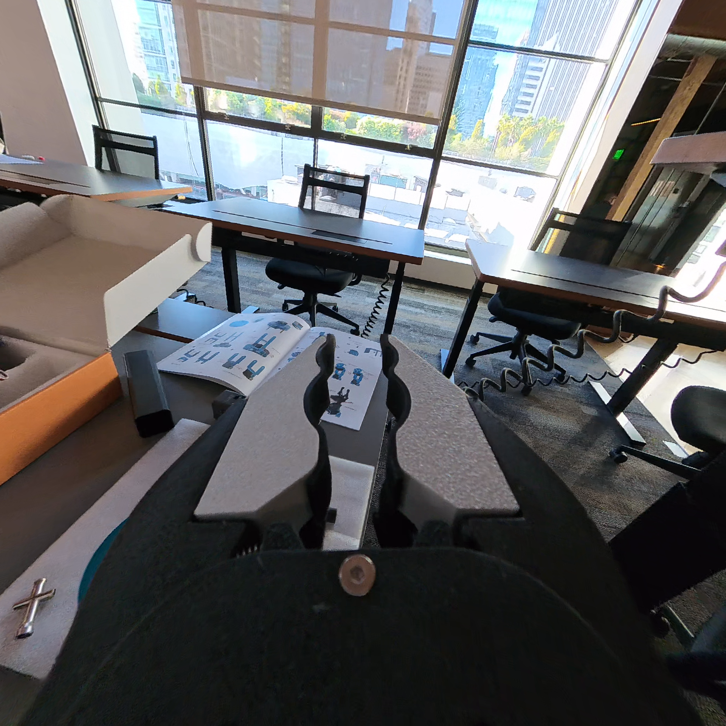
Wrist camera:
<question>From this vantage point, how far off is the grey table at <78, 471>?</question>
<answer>39.2 cm.</answer>
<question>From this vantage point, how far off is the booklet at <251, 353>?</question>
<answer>62.0 cm.</answer>
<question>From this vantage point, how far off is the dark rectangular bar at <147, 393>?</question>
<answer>46.3 cm.</answer>
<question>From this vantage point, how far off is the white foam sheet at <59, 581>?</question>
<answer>29.5 cm.</answer>
